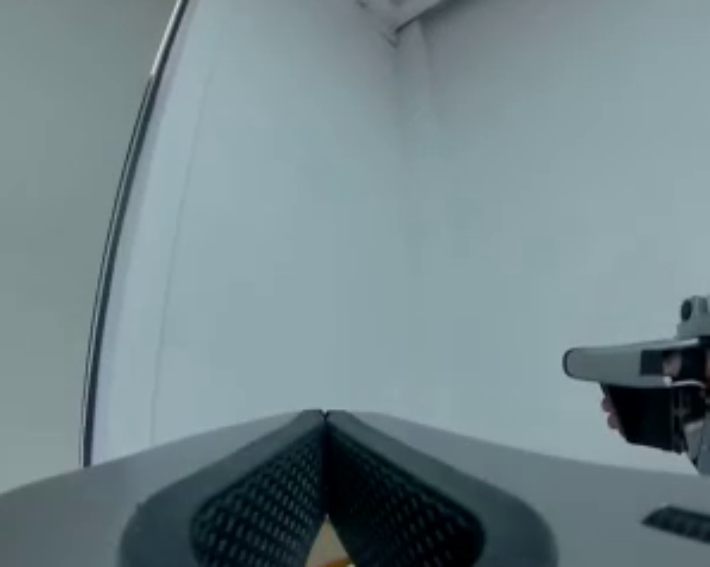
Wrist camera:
> Could you estimate how far the spot at pixel 434,153 is from the camera?
about 139.7 centimeters
> From this vantage point, how far off is the spot at pixel 241,65?
about 92.2 centimeters
> The spot at pixel 520,346 closer than the spot at pixel 77,203? Yes or no?
no
> Compare the spot at pixel 532,203 with the spot at pixel 465,148: which one is closer to the camera?
the spot at pixel 532,203
> I need to know: is the spot at pixel 456,237 over 90 centimeters from the camera? Yes or no?
yes
